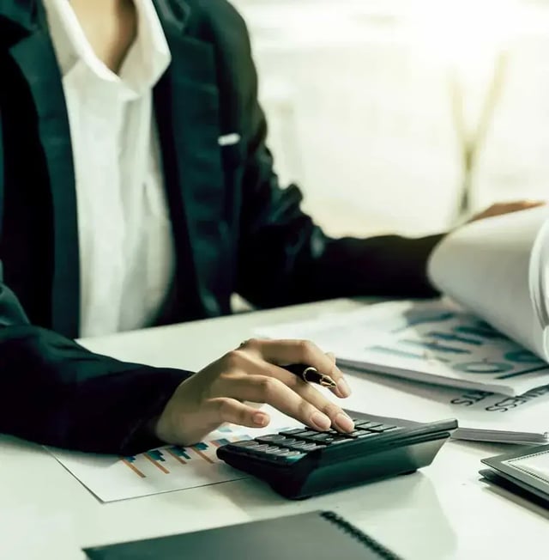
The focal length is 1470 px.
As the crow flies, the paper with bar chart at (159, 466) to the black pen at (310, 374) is 4.9 inches.
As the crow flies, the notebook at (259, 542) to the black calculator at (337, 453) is 3.8 inches.
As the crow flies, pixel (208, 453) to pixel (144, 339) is 12.8 inches.
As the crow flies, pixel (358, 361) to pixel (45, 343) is 10.1 inches.
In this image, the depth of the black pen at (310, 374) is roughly 41.1 inches.
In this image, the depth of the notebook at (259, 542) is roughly 35.6 inches.
